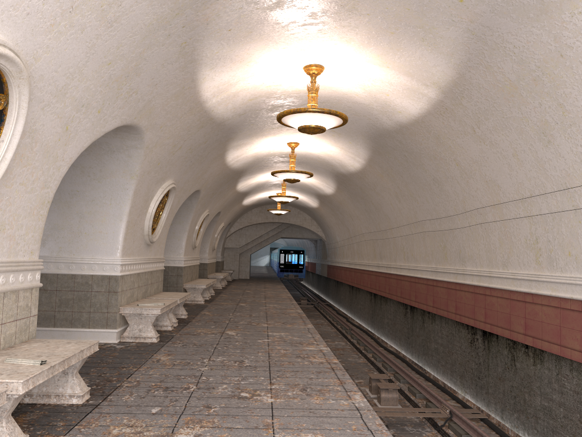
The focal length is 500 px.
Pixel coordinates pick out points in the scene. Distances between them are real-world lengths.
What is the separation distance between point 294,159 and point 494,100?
21.0 ft

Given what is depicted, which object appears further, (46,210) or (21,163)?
(46,210)

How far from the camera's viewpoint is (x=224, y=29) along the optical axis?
17.8 ft

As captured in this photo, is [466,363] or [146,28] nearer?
[146,28]

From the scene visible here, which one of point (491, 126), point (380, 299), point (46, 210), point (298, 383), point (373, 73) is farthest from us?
point (380, 299)

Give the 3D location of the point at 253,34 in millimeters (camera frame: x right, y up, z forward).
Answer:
(-429, 2112, 5808)

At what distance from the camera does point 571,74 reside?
4.63m

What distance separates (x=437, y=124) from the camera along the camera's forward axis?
7.41 meters

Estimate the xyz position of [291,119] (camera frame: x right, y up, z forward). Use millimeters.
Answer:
(4, 1350, 6900)

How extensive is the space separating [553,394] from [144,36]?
6.11 metres

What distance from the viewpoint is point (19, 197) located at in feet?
13.7

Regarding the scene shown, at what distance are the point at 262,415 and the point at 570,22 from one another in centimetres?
417

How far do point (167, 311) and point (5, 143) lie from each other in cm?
554

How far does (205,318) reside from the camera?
1045 cm

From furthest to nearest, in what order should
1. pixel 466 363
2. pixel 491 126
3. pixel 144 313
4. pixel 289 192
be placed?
pixel 289 192 > pixel 466 363 > pixel 144 313 > pixel 491 126

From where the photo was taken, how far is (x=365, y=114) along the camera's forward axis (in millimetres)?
8715

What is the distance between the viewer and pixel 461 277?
28.9 feet

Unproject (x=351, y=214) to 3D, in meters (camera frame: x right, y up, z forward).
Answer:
(2.06, 0.13, 17.19)

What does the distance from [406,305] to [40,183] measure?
32.0ft

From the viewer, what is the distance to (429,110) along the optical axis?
7.23 metres

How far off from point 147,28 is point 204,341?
4770 millimetres

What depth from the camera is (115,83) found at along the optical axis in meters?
4.90

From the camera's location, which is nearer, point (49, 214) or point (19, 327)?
point (19, 327)
